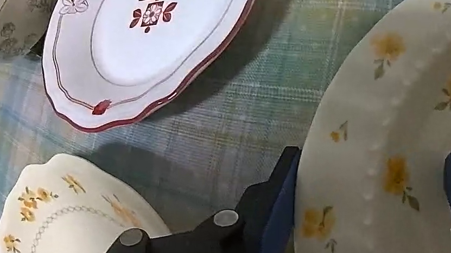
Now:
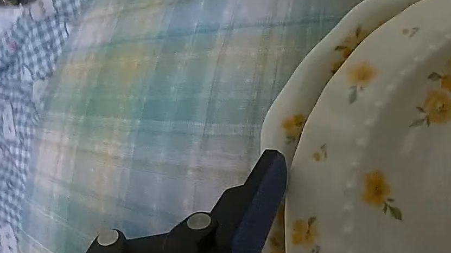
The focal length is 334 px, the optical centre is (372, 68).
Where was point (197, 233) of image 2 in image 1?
on the gripper
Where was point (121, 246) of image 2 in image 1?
on the gripper
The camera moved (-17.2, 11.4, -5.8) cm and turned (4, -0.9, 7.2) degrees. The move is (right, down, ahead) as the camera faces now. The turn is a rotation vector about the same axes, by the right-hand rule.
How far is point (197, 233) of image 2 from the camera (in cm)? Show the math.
Same point in image 1: it moves with the camera, so can't triangulate
Depth: about 6.5 cm
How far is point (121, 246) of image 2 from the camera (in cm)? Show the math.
Same point in image 1: it moves with the camera, so can't triangulate
Depth: about 5.5 cm
